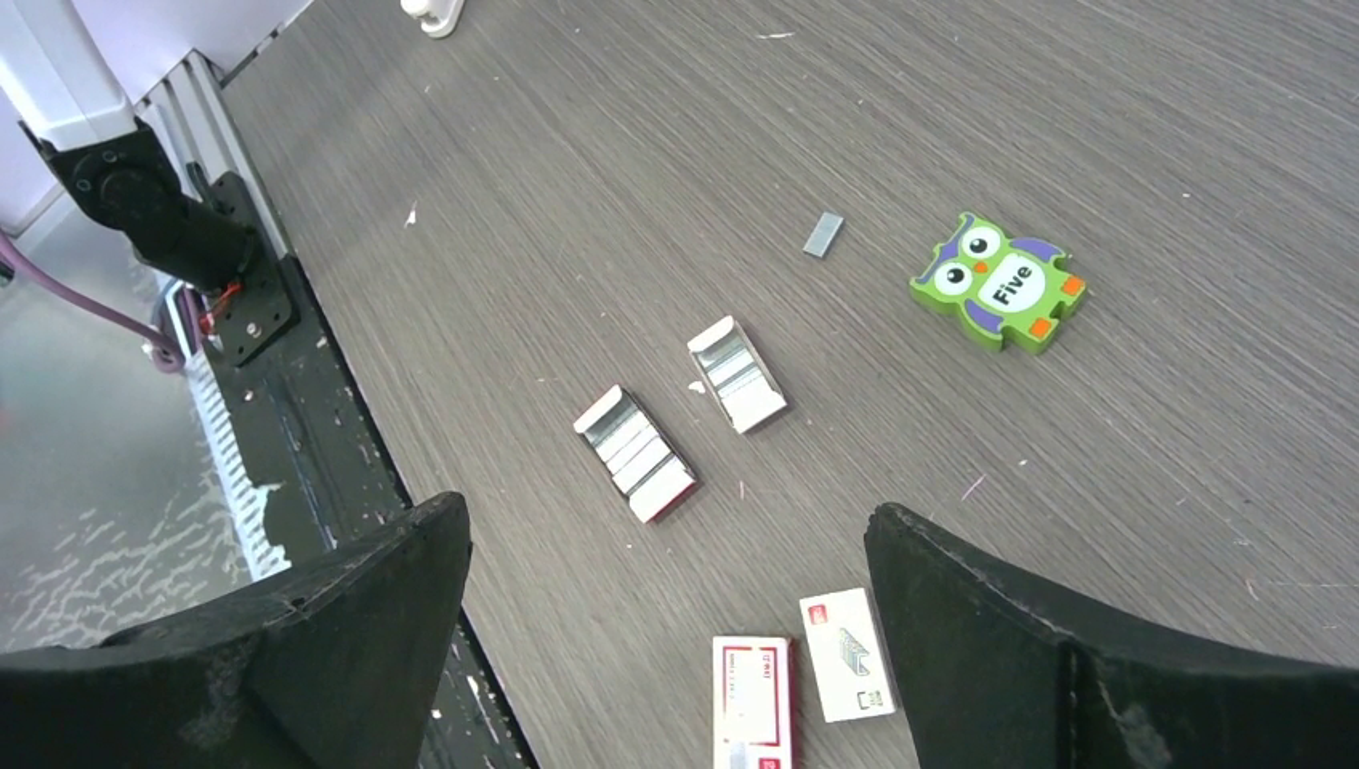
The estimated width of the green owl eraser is 2.6 inches.
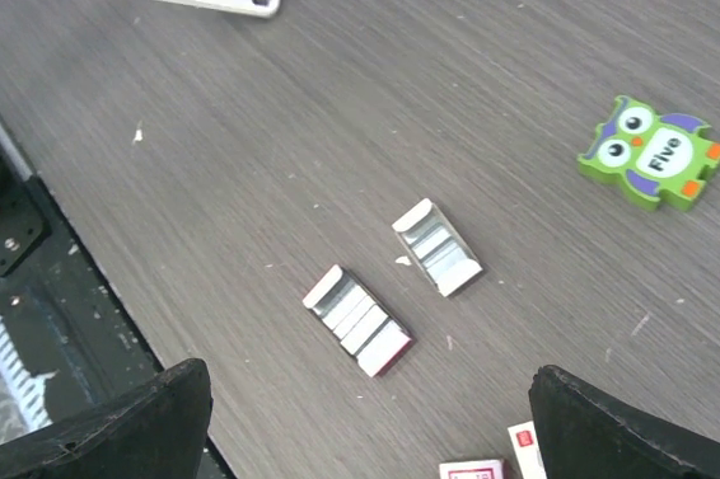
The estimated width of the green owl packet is 2.7 inches.
